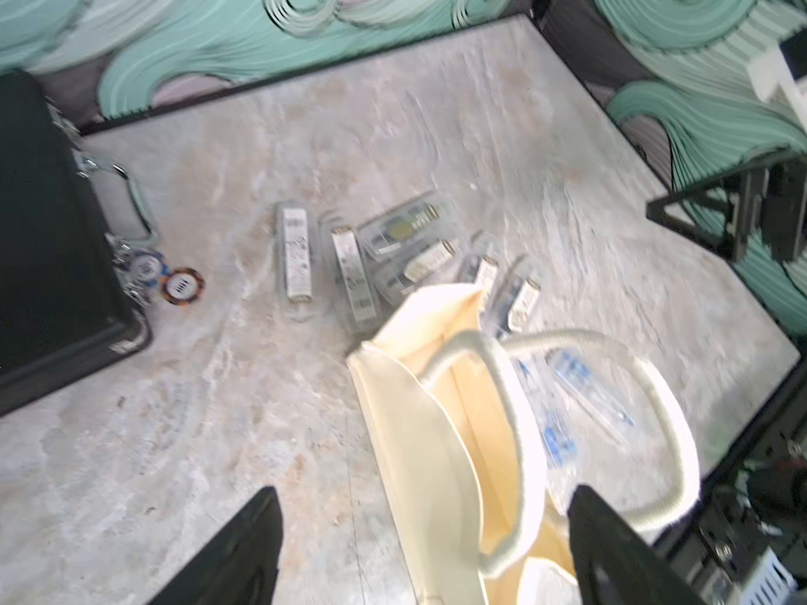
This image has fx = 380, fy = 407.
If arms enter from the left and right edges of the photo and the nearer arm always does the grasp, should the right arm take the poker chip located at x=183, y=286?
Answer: No.
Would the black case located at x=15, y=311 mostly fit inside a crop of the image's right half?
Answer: No.
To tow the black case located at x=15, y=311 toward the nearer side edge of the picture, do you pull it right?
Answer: No.
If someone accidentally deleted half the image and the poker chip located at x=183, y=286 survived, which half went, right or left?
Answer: Right.
